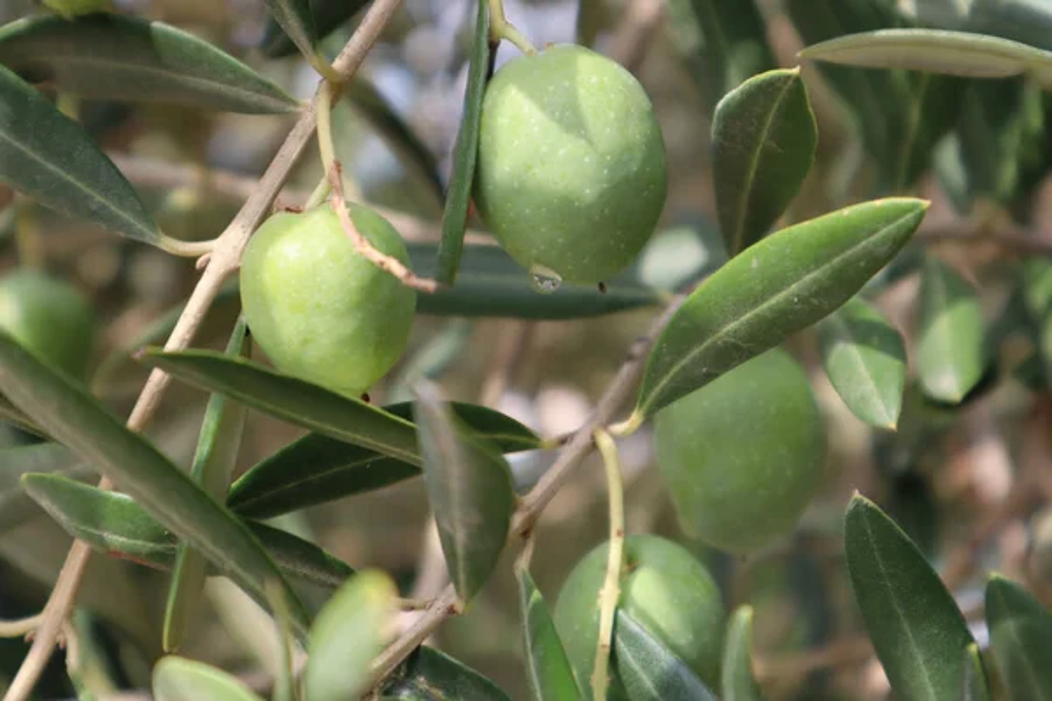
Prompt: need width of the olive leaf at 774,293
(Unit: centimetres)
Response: 1.0 centimetres

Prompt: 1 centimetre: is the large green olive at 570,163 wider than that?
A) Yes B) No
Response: A

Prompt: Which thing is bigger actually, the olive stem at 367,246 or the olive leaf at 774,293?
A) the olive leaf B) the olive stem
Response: A

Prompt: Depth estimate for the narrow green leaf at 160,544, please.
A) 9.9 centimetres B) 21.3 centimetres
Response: B

